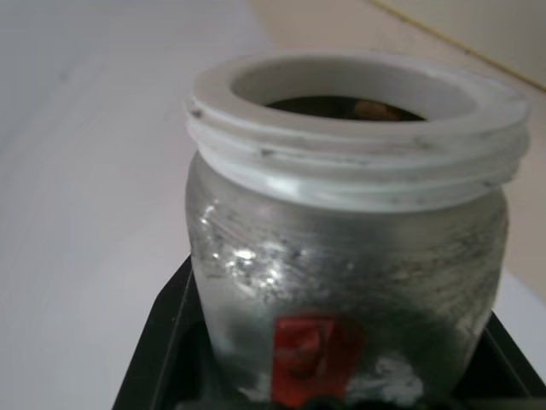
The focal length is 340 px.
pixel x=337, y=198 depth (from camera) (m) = 0.073
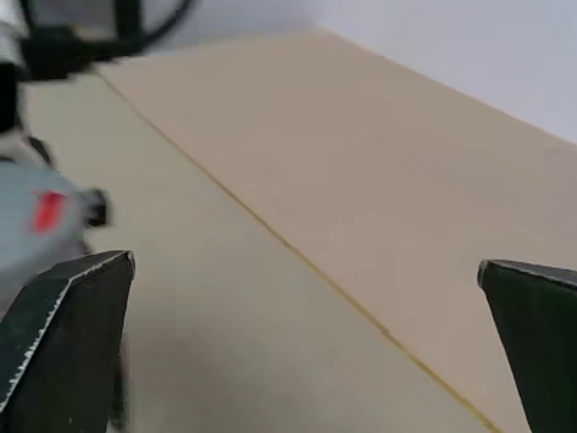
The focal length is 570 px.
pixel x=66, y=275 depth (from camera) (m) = 0.078
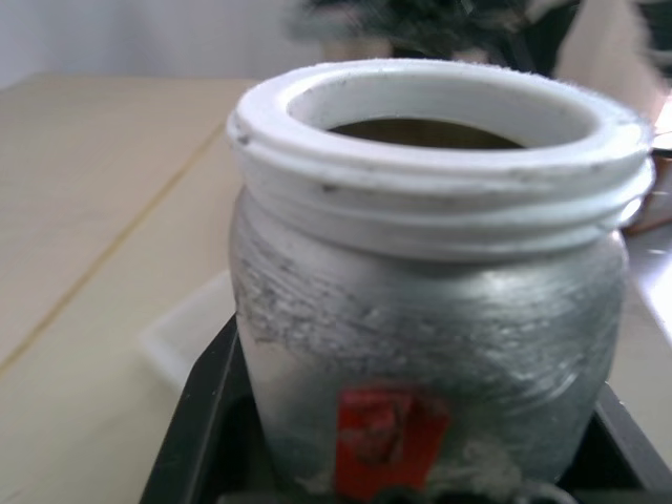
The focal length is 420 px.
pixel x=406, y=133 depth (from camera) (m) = 0.067
